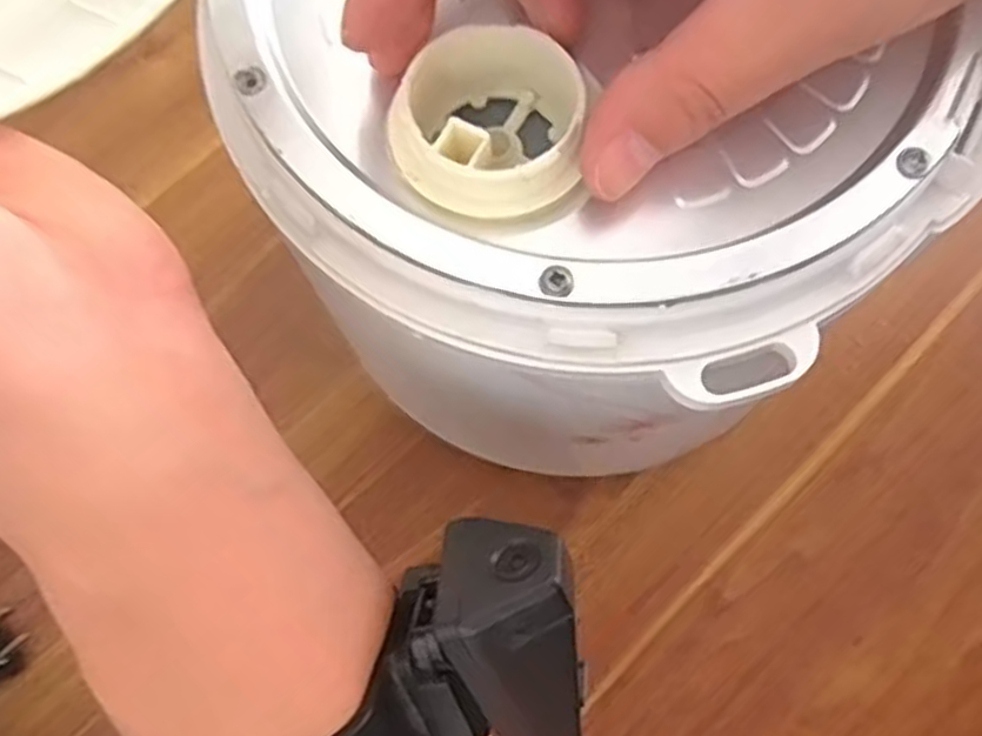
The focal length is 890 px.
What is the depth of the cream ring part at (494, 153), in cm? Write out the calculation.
Edge pixels: (386, 120), (585, 120)
True size ≈ 4.6 cm
Size in the image = 585 - 386 = 199 px
Distance from the camera = focal length * true size / size in the image = 890 * 4.6 / 199 = 20.6 cm
